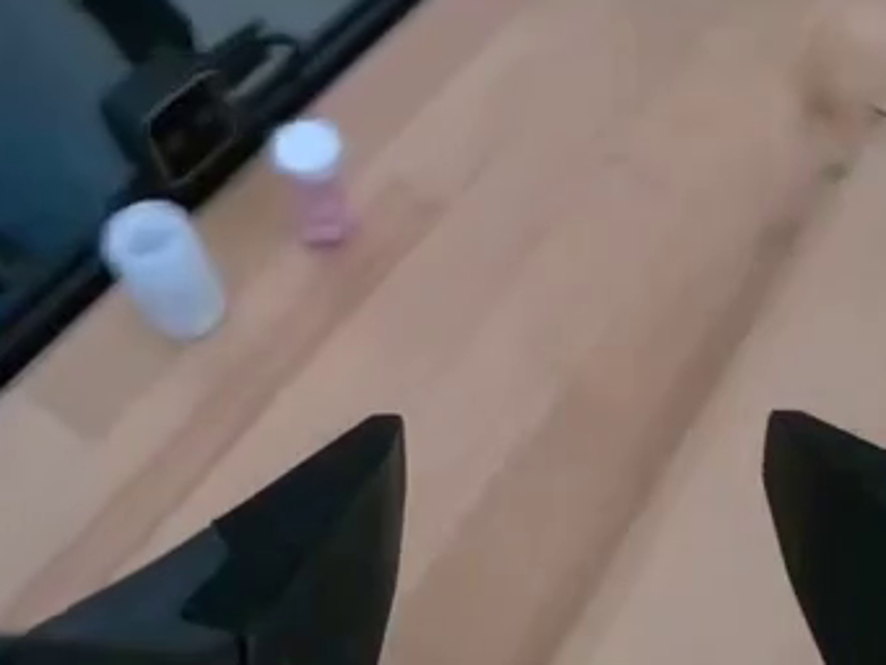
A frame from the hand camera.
Question: From the camera's view, if a tape measure were pulled out from the round whitish cap near (307, 146) to reach the gripper, which way would it extend, left or right?
a. right
b. left
Answer: a.

Question: In the camera's view, which way, left or right, should the round whitish cap near (307, 146) be pushed to move it away from the gripper?
a. right
b. left
Answer: b.

